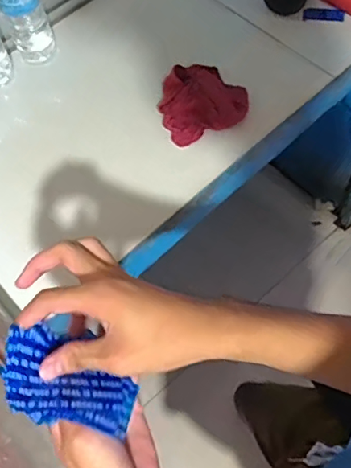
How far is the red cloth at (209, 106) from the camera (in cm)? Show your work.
Endpoints: (157, 106), (249, 106)
True size ~ 13.6 cm
Size in pixels = 249 - 157 = 92 px
Focal length ~ 520 px
Depth = focal length * true size / size in pixels = 520 * 13.6 / 92 = 76.9 cm
